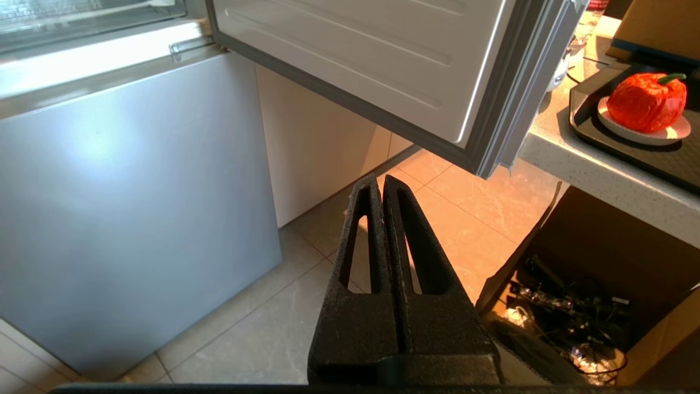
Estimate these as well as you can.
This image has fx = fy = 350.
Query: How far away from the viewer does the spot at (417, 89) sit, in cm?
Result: Close to 44 cm.
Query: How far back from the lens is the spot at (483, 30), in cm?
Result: 35 cm from the camera.
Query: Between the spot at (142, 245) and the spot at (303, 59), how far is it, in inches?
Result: roughly 22 in
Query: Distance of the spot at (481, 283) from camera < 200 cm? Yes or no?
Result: yes
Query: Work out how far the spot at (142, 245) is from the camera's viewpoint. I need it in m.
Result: 0.79 m, roughly.
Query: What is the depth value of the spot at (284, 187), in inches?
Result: It's roughly 45 in from the lens.
